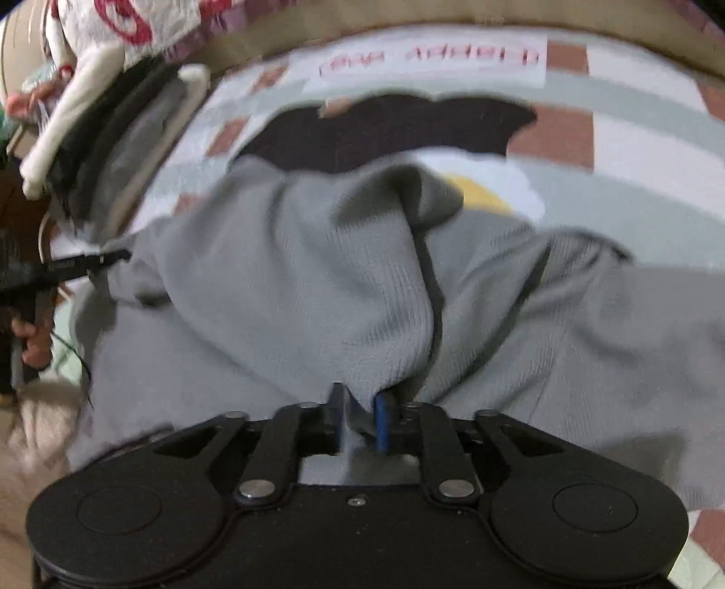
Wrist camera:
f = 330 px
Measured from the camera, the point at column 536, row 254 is 0.143 m away.
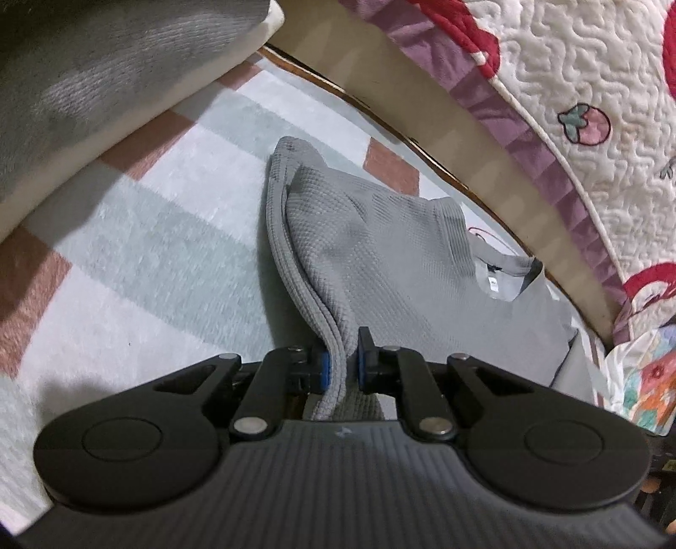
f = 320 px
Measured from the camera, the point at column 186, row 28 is 0.103 m away.
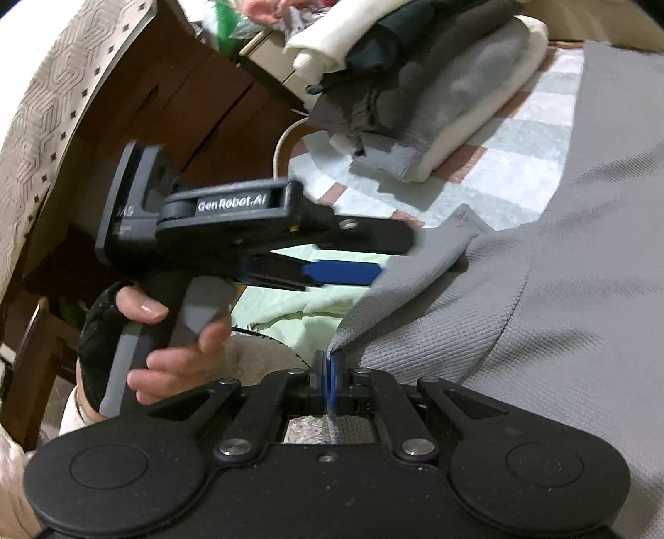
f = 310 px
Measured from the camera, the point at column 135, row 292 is 0.152 m away.
